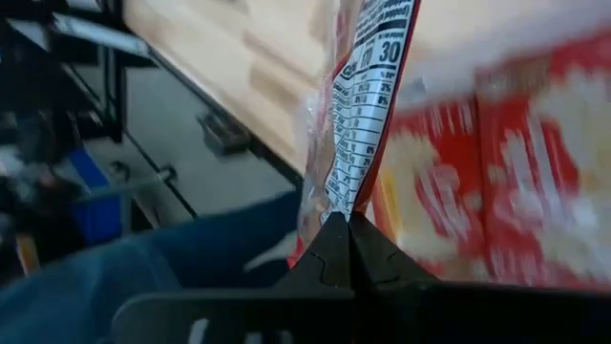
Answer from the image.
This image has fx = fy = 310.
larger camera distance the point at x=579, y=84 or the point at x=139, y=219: The point at x=139, y=219
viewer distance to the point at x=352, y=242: 8 cm
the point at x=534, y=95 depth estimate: 19 cm
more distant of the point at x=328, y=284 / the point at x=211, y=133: The point at x=211, y=133
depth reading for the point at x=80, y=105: 68 cm
